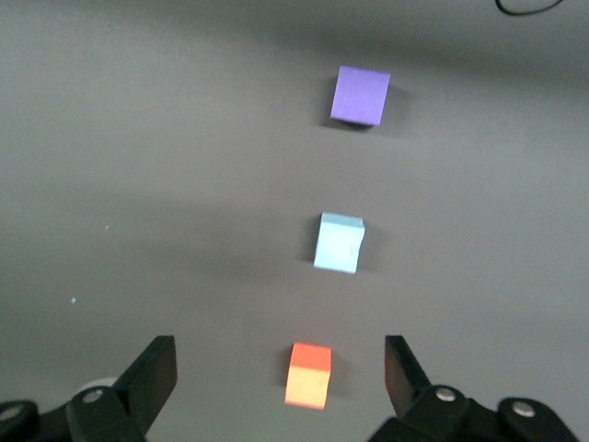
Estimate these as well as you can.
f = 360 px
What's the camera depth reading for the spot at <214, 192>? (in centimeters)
53.3
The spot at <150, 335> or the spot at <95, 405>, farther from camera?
spot at <150, 335>
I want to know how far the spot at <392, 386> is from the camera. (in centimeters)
13.9
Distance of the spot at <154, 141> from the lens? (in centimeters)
52.5
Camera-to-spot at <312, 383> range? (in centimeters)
52.1
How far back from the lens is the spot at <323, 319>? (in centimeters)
56.2
